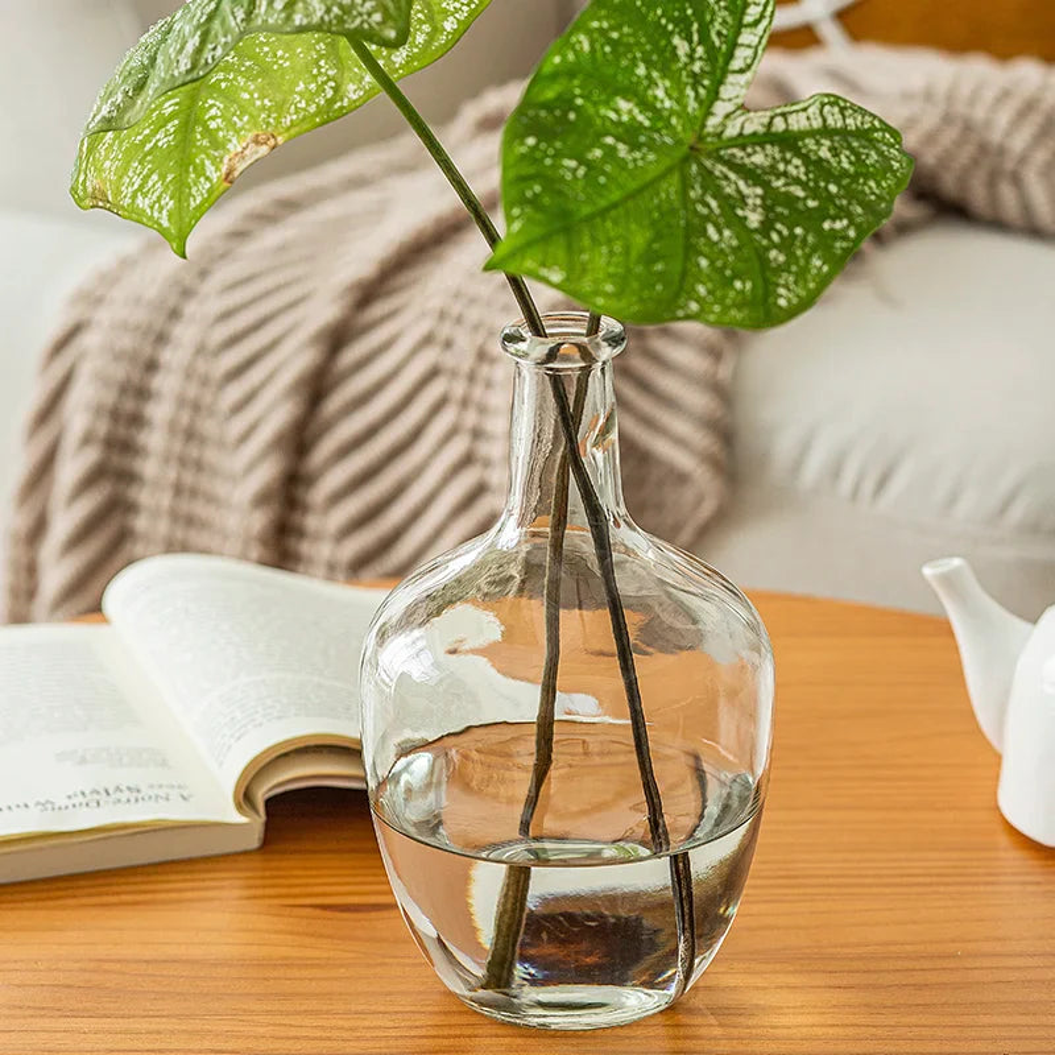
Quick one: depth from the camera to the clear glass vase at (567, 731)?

81.1 cm.

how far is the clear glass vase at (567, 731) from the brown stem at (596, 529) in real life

8.4 cm.

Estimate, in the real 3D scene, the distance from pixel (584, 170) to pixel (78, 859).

40.9 cm.

